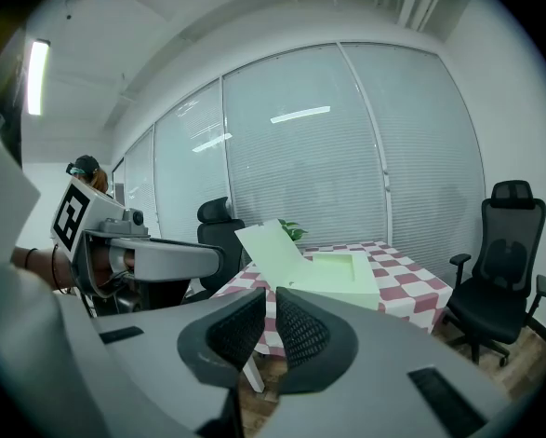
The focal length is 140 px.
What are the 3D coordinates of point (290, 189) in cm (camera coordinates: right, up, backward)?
(12.1, 20.0, -94.0)

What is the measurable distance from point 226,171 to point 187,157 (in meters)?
0.509

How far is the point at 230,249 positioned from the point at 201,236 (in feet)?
1.093

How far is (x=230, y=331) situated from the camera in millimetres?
61

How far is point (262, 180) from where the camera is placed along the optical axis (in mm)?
985

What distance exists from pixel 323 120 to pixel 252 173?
2.051 ft

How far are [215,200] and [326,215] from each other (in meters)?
0.796

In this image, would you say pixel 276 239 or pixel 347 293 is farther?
pixel 276 239

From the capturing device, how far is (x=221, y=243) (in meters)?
0.961

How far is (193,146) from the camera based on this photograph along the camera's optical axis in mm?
1109

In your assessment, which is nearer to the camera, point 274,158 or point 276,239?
point 276,239

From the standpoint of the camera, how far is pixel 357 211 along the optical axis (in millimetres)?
834

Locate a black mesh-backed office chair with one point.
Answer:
(505, 288)

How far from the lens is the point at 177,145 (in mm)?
1168

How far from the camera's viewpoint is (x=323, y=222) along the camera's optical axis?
90.5 cm

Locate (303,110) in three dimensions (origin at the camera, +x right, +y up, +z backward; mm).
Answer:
(219, 765, -837)

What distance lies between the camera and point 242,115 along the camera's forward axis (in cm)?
96.1

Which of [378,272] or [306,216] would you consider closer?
[378,272]
